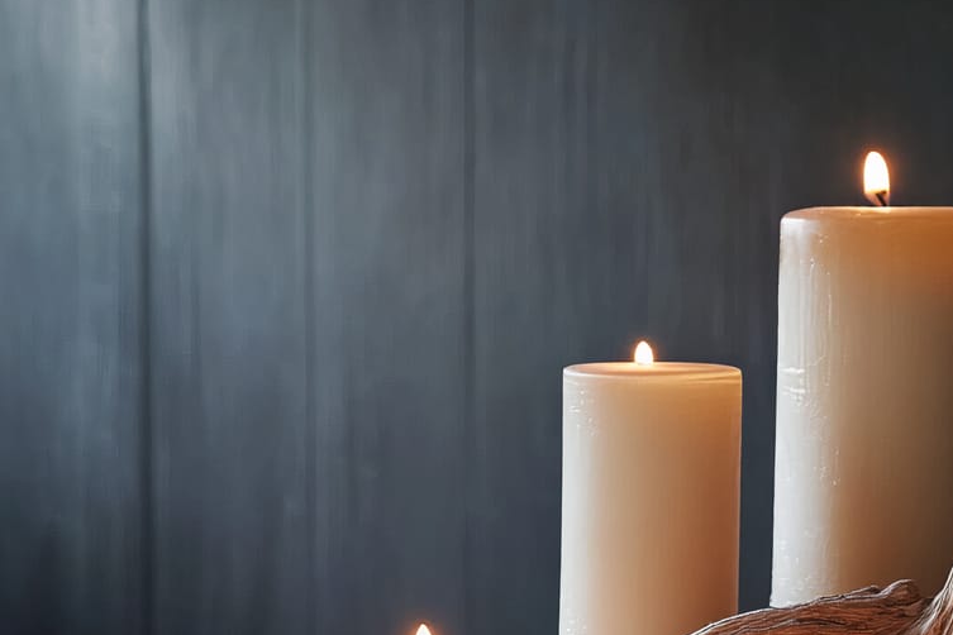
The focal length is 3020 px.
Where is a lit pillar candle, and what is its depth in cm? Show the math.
Pixel: (882, 391)
Opposite edges: (856, 588), (878, 156)
Apparent size = √((878 - 856)² + (588 - 156)²) = 433 px
Real size ≈ 17.2 cm
Depth = focal length · real size / apparent size = 3020 · 17.2 / 433 = 120.0 cm
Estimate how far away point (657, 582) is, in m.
1.214
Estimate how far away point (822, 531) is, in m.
1.209
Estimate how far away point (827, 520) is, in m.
1.207
